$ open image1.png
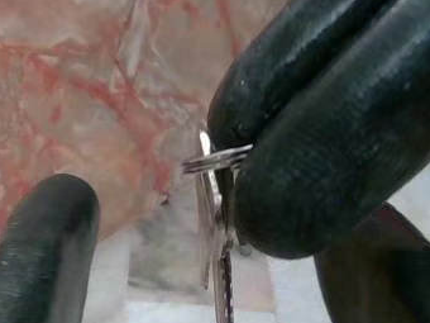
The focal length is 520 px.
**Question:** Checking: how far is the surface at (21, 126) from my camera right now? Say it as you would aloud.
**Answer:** twenty-eight inches

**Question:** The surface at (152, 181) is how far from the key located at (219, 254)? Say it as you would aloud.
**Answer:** thirty-three inches

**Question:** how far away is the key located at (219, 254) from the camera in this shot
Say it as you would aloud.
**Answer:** three inches

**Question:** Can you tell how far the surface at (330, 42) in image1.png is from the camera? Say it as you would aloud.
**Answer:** three inches

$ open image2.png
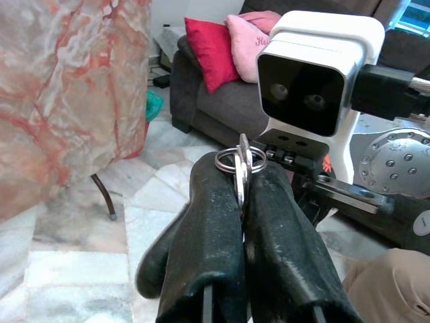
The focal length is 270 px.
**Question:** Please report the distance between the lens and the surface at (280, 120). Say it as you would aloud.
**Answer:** six inches

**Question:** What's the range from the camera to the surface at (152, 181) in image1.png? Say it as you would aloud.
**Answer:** thirty-six inches

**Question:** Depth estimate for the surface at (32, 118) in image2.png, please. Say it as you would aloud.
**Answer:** twenty-six inches

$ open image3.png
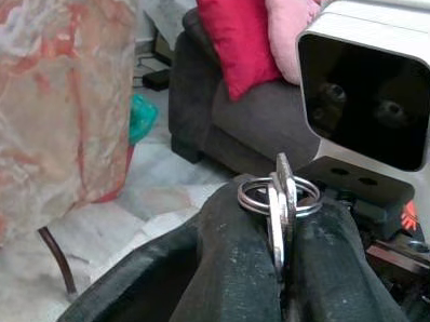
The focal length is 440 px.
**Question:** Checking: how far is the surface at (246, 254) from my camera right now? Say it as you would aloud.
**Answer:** three inches

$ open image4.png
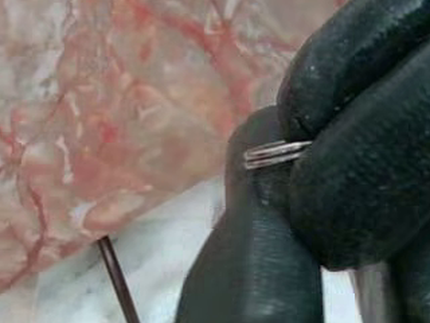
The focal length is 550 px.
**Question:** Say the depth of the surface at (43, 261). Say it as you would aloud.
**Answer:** thirty-three inches

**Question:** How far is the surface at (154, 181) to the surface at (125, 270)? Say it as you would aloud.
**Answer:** twelve inches

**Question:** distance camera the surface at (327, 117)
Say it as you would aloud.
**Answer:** three inches

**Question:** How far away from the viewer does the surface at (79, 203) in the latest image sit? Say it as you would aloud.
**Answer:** thirty-two inches

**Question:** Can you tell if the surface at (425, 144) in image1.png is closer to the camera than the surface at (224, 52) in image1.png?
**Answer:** yep

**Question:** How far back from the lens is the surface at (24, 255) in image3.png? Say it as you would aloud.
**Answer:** forty-five inches

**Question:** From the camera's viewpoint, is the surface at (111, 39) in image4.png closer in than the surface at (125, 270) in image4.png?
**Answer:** yep

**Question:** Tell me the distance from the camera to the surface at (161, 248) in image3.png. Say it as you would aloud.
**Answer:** four inches

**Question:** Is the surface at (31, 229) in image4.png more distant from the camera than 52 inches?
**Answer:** nope

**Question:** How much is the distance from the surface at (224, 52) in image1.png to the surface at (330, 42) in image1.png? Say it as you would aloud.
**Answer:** thirty-five inches

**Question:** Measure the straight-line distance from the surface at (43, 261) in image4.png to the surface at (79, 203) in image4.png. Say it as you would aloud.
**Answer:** four inches

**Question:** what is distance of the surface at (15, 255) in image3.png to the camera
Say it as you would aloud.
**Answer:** forty-five inches

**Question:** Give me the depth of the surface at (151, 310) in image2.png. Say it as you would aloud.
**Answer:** thirty-four inches

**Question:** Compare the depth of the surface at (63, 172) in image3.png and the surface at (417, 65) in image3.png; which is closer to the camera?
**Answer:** the surface at (417, 65) in image3.png

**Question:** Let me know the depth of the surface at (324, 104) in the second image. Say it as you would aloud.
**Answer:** five inches

